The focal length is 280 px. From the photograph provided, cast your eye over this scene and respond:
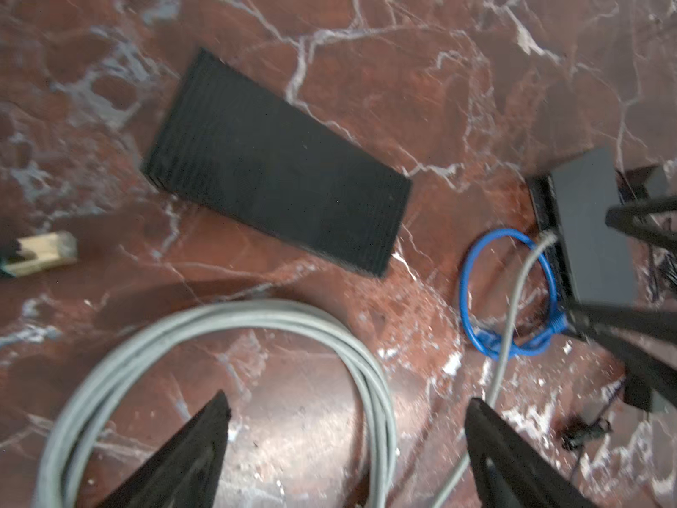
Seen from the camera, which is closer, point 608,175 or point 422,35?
point 422,35

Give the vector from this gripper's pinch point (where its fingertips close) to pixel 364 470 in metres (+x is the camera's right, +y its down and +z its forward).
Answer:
(0.017, 0.095, 0.112)

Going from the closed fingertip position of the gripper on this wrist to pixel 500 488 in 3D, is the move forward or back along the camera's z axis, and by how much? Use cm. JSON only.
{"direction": "back", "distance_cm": 1.8}

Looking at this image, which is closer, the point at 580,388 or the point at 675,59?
the point at 580,388

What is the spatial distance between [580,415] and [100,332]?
17.06 inches

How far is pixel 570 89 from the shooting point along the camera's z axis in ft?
0.976

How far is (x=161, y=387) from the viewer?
16.0 centimetres

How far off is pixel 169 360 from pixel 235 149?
0.114 meters

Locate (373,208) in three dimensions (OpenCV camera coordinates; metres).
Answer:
(0.022, -0.026, 0.178)

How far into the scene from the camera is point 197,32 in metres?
0.166

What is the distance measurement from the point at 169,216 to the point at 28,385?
9.7cm

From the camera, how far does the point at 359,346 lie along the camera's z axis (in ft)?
0.608

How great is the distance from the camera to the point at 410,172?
0.725ft

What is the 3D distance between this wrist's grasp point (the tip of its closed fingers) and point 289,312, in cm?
8.1

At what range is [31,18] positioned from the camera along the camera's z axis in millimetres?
140

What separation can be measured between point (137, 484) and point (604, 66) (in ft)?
1.650

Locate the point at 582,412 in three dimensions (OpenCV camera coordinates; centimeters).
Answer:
(26.8, 16.2, 30.4)

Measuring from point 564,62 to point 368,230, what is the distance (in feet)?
0.998

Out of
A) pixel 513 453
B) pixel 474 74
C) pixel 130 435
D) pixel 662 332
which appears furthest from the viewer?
pixel 474 74

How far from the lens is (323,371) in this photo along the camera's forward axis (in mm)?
195

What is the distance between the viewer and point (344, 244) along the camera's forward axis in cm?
17.1

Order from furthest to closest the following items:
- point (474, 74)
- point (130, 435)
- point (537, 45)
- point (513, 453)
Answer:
point (537, 45) > point (474, 74) > point (130, 435) > point (513, 453)

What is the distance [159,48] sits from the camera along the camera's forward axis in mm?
159

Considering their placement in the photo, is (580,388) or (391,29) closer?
(391,29)

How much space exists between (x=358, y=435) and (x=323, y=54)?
0.250 metres

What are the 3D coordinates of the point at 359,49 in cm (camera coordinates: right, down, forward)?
(1.5, -13.7, 20.4)

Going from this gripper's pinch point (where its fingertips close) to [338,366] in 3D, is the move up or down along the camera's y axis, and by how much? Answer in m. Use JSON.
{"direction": "down", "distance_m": 0.023}
